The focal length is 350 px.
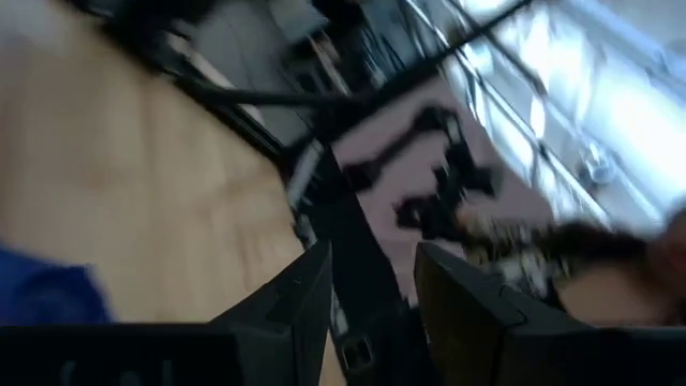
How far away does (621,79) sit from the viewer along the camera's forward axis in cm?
300.4

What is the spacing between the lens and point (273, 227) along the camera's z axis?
59.0cm

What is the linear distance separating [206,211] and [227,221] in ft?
0.127

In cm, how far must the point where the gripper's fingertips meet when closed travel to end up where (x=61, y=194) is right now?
28.8

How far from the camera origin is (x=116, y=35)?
0.456m

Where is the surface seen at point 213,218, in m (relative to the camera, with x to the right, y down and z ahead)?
(-0.169, 0.028, 0.447)

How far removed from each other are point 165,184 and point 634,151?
13.761ft

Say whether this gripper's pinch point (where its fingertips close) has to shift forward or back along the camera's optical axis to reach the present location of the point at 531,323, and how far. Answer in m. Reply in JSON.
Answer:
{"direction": "back", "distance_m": 0.052}

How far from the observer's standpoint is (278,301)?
0.065 meters

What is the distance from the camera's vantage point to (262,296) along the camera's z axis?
0.067m

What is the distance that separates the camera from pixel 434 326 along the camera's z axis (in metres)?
0.086

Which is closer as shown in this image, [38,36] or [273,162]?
[38,36]

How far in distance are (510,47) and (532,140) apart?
110.0cm

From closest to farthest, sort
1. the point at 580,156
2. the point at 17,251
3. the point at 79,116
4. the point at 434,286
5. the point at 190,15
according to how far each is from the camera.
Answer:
1. the point at 434,286
2. the point at 17,251
3. the point at 79,116
4. the point at 190,15
5. the point at 580,156

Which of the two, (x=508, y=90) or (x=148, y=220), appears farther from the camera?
(x=508, y=90)

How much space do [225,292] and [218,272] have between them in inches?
0.94

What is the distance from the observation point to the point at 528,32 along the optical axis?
3791 millimetres

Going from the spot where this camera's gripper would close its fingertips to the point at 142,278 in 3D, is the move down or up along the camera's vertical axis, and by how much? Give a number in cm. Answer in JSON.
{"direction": "down", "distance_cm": 5.2}

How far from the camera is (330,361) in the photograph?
52.5 cm

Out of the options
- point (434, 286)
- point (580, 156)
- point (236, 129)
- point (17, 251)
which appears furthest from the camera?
point (580, 156)

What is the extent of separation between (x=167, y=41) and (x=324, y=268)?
0.547m

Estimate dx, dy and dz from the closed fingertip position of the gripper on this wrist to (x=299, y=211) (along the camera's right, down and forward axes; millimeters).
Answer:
(-111, 15, 662)

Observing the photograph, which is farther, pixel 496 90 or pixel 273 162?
pixel 496 90

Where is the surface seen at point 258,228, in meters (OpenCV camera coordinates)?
(-0.134, 0.050, 0.540)

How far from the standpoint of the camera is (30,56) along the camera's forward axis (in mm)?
320

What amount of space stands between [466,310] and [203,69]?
70.8 centimetres

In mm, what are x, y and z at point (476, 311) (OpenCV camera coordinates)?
(25, 22, 66)
